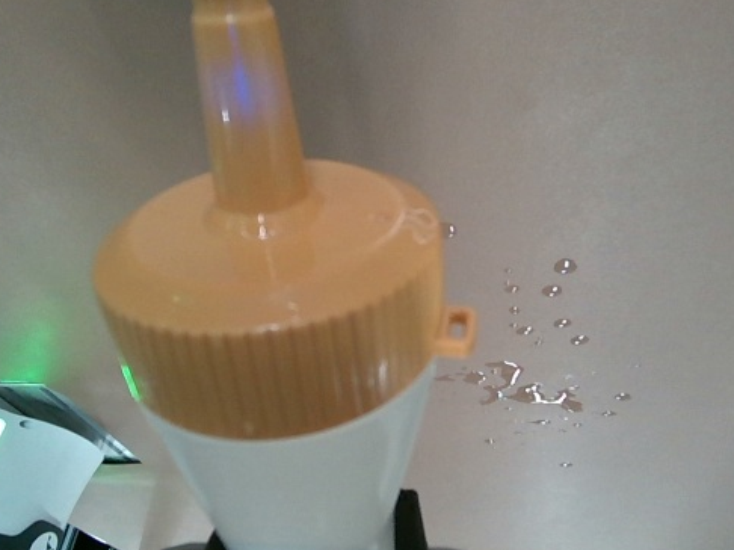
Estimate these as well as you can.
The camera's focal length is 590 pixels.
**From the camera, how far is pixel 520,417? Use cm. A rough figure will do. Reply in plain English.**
Relative to the camera, pixel 520,417 sits at a depth of 49 centimeters.

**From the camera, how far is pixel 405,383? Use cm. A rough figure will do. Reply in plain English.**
Relative to the camera, pixel 405,383 sits at a depth of 9 centimeters.

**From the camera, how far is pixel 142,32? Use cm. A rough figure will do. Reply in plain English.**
Relative to the camera, pixel 142,32 sits at a depth of 25 centimeters.

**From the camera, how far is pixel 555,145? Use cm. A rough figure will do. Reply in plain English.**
Relative to the camera, pixel 555,145 sits at a depth of 27 centimeters.

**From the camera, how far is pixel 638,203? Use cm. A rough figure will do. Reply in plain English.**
Relative to the camera, pixel 638,203 sits at a depth of 29 centimeters.

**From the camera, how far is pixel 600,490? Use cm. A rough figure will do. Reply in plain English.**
Relative to the camera, pixel 600,490 sits at a depth of 60 centimeters.

